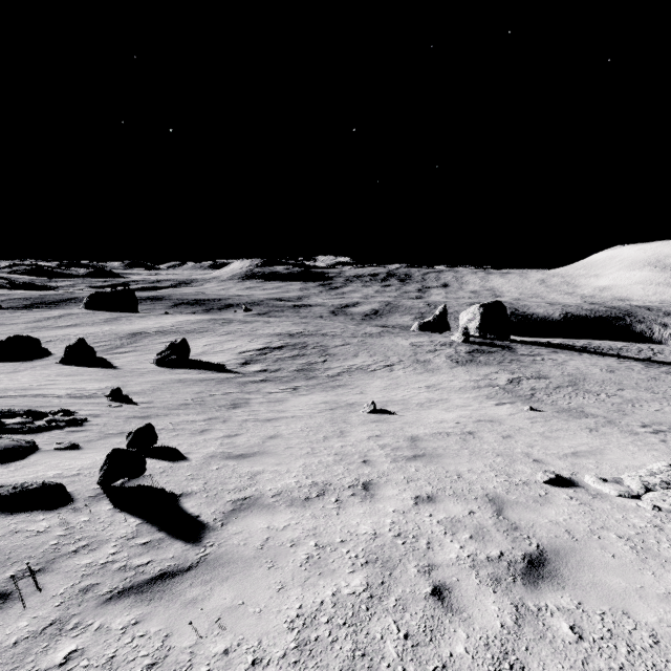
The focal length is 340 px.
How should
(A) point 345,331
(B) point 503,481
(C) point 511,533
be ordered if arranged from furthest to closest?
(A) point 345,331, (B) point 503,481, (C) point 511,533

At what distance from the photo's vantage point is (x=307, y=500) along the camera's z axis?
548cm

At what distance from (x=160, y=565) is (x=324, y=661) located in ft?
7.02

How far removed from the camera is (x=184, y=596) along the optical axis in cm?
323

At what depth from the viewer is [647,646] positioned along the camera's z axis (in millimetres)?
2783

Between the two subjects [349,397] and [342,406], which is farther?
[349,397]

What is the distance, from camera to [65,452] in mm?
7250

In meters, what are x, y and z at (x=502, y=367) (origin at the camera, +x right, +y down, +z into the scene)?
(13.54, 2.59, 27.16)

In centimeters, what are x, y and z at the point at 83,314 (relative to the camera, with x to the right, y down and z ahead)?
(-5491, -468, 7306)

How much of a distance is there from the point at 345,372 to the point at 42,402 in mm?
17231

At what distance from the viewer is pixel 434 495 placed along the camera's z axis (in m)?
5.83

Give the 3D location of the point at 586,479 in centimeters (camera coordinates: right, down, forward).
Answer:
(491, 282, 655)

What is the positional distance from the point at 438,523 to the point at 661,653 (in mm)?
2398

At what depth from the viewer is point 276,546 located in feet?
13.5

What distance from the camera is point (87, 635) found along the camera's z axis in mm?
2730

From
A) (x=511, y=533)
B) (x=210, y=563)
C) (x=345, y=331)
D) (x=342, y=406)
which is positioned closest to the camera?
(x=210, y=563)

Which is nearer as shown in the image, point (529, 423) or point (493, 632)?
point (493, 632)

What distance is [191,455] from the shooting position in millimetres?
7395

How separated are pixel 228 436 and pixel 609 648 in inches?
333

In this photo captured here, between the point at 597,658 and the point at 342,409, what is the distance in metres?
12.1

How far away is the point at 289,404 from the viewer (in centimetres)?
1553

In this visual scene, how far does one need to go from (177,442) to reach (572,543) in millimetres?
8234

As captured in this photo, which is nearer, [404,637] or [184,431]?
[404,637]
